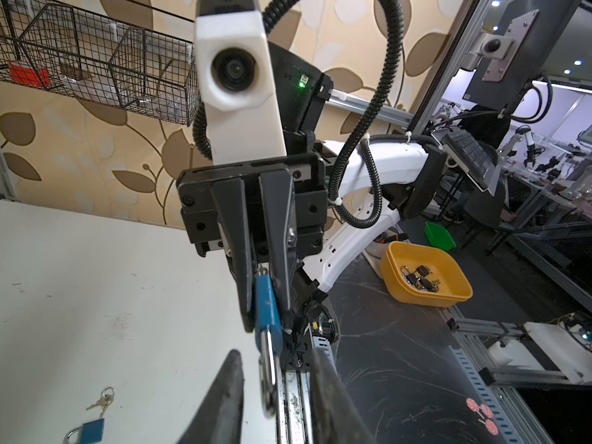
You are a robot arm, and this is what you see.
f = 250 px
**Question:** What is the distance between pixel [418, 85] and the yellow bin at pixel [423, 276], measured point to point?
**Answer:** About 20.2in.

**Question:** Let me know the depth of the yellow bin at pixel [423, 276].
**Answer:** About 31.6in.

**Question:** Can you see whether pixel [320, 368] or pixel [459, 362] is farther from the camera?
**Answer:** Pixel [459, 362].

